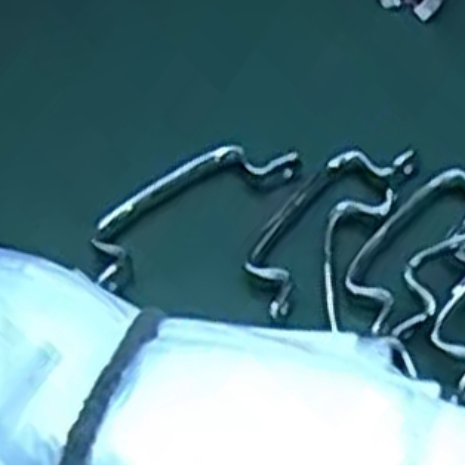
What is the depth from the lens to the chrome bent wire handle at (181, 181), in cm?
57.7
